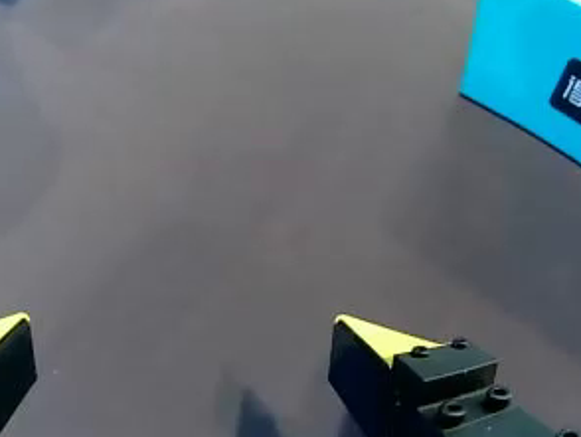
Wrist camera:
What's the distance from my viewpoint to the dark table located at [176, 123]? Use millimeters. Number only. 371
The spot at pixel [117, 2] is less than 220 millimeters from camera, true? no
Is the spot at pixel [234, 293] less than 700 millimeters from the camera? yes
